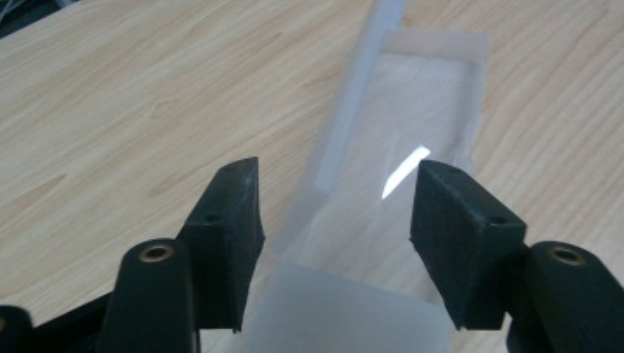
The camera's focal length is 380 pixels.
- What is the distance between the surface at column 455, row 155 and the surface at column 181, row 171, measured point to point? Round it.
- ~6 inches
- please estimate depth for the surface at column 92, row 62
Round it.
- ~11 inches
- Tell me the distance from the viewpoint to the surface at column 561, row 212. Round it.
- ~7 inches
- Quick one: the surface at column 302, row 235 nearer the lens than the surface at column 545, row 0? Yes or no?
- yes
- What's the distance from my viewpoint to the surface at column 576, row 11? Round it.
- ~10 inches
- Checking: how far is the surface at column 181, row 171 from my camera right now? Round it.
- ~9 inches
